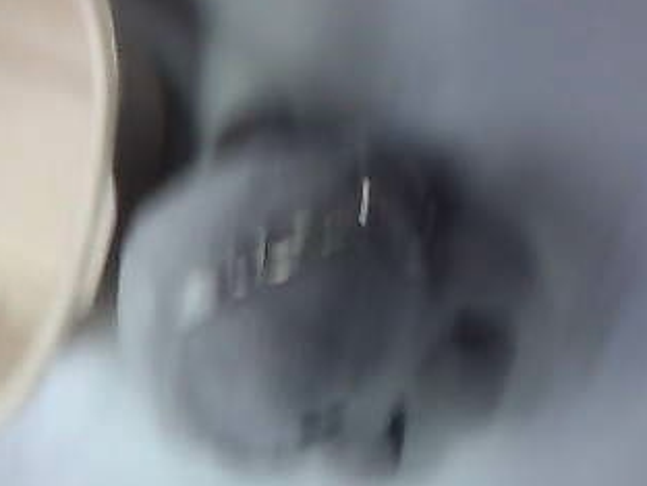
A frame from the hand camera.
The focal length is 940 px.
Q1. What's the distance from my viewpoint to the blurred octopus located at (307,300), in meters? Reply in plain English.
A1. Seen from the camera, the blurred octopus located at (307,300) lies at a depth of 0.159 m.

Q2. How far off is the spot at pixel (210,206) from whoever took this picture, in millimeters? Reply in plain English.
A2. Along the camera's viewing axis, the spot at pixel (210,206) is 167 mm out.

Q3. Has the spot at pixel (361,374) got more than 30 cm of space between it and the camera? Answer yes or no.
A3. No.

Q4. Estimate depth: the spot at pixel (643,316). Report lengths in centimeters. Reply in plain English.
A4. The spot at pixel (643,316) appears at a camera distance of 19.0 cm.

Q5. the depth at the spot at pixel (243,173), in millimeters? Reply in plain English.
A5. The depth of the spot at pixel (243,173) is 171 mm.

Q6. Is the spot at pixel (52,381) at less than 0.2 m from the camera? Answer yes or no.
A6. No.

